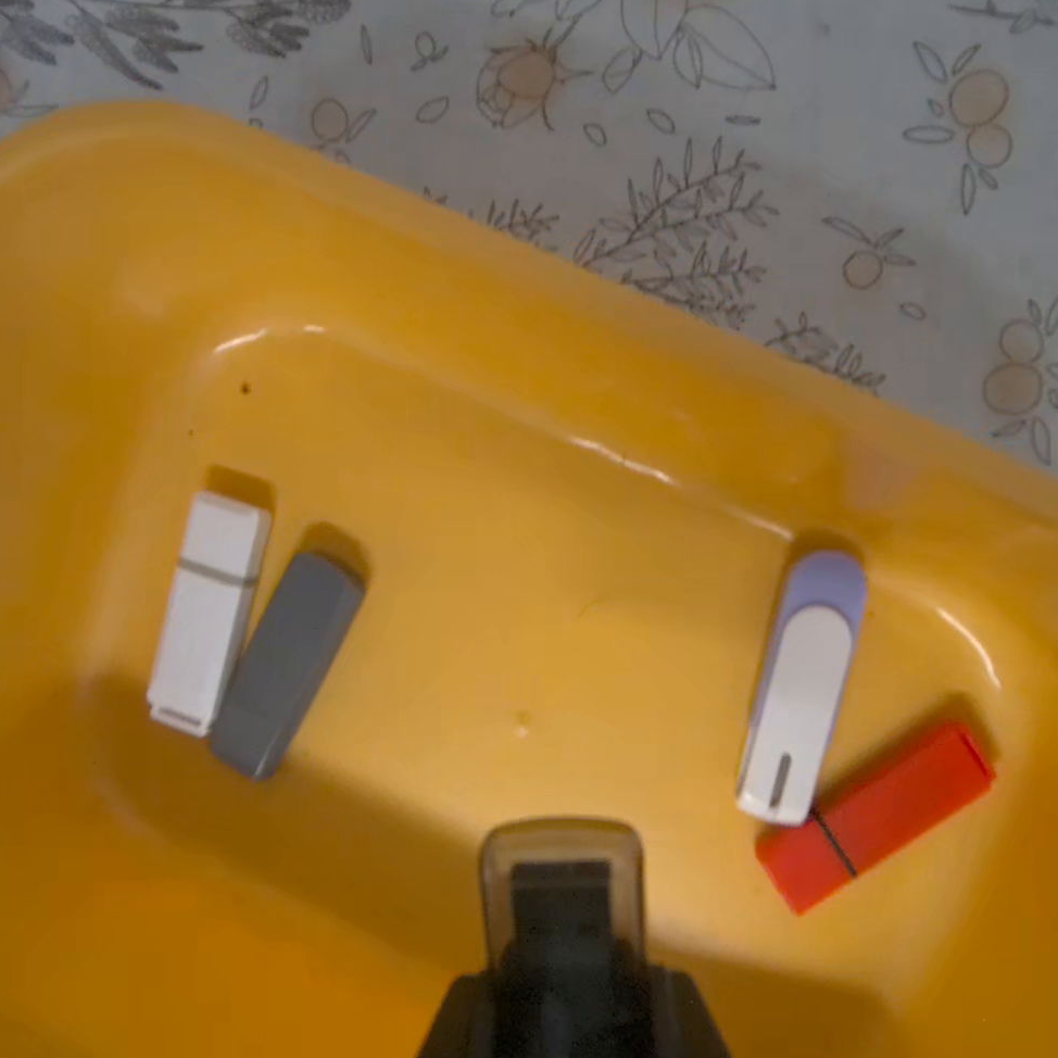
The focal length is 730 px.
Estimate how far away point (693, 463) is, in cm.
17.0
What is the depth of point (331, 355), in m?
0.180
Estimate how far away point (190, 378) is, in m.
0.182
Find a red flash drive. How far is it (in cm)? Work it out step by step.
Pixel: (815, 856)
Opposite edges: (772, 881), (978, 745)
Size in pixels = √((978 − 772)² + (881 − 745)²) = 247 px
Actual size ≈ 5.5 cm
Distance = focal length × actual size ÷ size in pixels = 730 × 5.5 ÷ 247 = 16.3 cm
